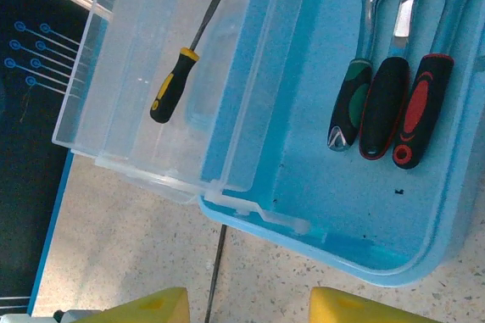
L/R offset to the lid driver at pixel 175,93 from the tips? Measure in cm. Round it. Left: 6 cm.
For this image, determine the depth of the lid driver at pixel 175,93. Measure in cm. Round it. 26 cm.
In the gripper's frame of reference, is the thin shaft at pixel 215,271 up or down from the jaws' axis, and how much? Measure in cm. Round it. Down: 13 cm.
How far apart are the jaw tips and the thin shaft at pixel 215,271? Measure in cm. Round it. 22 cm.
